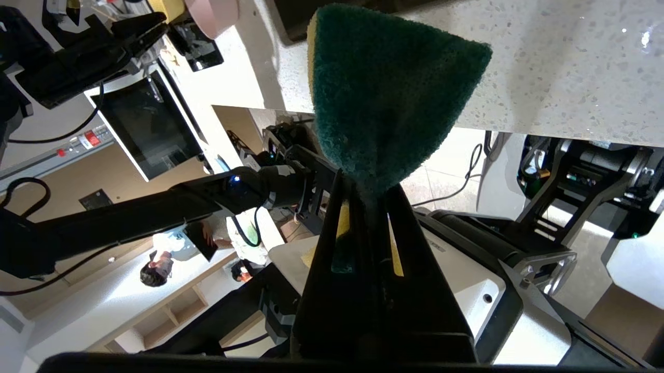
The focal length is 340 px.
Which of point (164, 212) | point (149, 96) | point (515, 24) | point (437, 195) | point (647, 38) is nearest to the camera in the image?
point (647, 38)

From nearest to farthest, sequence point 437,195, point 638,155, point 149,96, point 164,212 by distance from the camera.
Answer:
1. point 164,212
2. point 638,155
3. point 149,96
4. point 437,195

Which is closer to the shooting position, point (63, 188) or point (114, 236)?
point (114, 236)

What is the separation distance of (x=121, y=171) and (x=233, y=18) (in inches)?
113.70

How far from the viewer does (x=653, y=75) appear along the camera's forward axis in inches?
6.54

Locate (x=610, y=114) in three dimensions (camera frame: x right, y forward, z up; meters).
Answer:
(0.161, 0.189, 0.042)

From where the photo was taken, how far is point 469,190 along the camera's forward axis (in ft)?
3.924

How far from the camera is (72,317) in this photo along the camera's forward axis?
2.693 metres

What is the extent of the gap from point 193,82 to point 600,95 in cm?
108.7

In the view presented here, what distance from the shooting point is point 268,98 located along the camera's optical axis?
608mm

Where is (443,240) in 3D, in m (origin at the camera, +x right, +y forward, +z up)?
(0.158, 0.467, -0.074)

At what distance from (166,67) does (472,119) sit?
1.242 meters

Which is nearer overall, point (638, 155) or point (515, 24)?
point (515, 24)

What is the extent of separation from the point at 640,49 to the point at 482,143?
1.076 metres

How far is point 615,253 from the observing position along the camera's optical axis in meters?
0.886

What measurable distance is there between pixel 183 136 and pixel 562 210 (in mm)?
1343

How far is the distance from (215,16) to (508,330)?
0.593 metres

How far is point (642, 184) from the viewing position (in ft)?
2.585

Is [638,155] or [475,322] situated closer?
[475,322]

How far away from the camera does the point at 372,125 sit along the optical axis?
99 mm

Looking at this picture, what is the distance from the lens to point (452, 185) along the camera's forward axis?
4.979 feet

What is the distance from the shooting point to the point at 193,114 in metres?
1.322

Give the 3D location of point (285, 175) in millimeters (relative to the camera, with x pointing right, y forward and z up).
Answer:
(-90, 653, 22)
